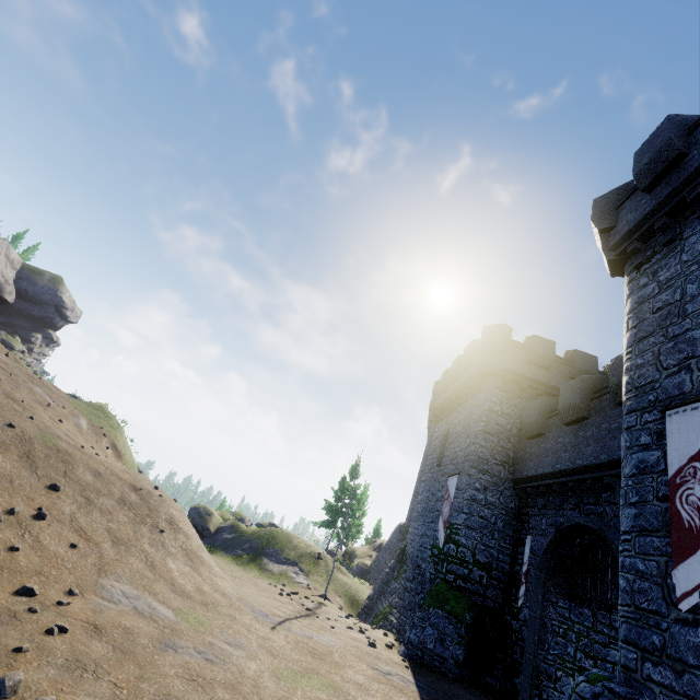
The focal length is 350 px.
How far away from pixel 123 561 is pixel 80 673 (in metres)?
5.38

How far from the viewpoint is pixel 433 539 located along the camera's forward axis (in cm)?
1970

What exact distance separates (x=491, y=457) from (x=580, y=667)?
27.4 ft

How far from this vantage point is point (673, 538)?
667 centimetres

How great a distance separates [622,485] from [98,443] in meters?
23.7

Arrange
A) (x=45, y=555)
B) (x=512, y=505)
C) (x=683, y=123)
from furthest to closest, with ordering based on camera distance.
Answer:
(x=512, y=505) > (x=683, y=123) > (x=45, y=555)

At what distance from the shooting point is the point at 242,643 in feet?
29.8

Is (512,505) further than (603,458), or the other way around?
(512,505)

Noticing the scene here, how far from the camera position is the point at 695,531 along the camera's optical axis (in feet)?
20.8

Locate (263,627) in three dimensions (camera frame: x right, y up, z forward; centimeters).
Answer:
(-271, -863, 1090)

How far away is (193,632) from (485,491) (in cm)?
1426

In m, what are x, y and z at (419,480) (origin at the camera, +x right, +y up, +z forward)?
(9.15, -17.21, 46.09)

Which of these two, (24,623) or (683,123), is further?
(683,123)

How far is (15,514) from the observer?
29.3ft

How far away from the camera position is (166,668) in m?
6.54

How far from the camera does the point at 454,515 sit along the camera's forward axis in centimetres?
1800

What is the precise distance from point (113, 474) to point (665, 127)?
74.8 ft

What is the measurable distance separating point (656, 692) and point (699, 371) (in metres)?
6.08

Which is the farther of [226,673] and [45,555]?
[45,555]

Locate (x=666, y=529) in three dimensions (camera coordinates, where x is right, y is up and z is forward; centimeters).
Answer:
(628, -357, 695)

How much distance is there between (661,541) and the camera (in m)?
6.96

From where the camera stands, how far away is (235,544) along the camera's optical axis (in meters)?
27.4

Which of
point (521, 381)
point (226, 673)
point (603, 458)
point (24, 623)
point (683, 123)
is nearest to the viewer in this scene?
point (24, 623)
